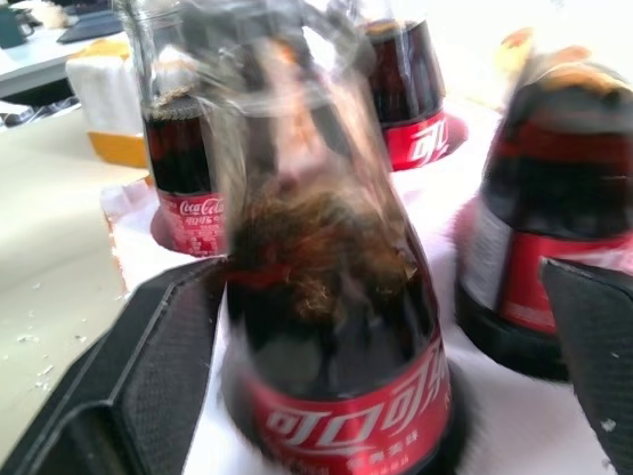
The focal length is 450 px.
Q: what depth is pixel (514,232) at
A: about 12.1cm
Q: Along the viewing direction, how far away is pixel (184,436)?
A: about 7.2cm
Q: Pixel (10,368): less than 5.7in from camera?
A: no
